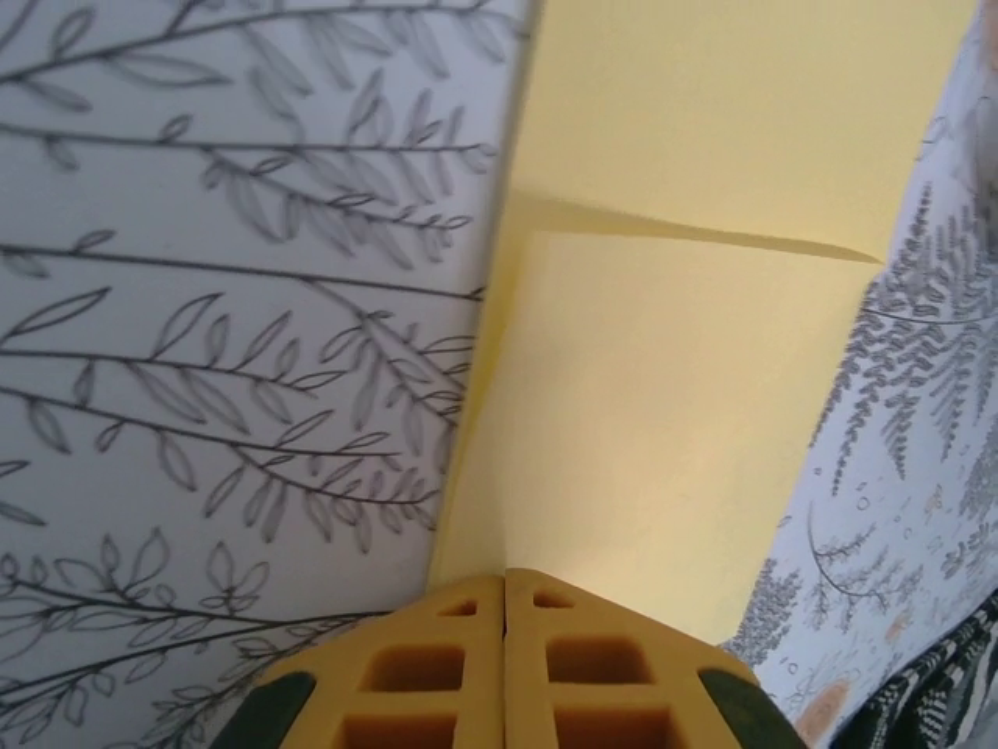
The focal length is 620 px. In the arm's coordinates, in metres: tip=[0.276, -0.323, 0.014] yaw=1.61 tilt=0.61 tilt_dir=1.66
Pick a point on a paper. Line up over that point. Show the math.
Paper: pixel (635, 451)
Where the gripper would land: (489, 588)
Offset right in the image ~ 0.028 m
Offset up in the image ~ 0.016 m
Image right, in the arm's axes = (cos(yaw), sin(yaw)) = (cos(1.61), sin(1.61)) = (-0.039, 0.999)
Image up, in the arm's axes = (-sin(yaw), cos(yaw)) = (-0.999, -0.039)
Move = offset right * image right + offset up * image up = 0.028 * (-0.039, 0.999) + 0.016 * (-0.999, -0.039) = (-0.017, 0.027) m
Target = tip + move = (0.276, -0.323) + (-0.017, 0.027) = (0.259, -0.296) m
Length of the move = sqrt((-0.017)**2 + 0.027**2) = 0.032 m
Already lined up (within 0.02 m)? 0.032 >= 0.02, so no
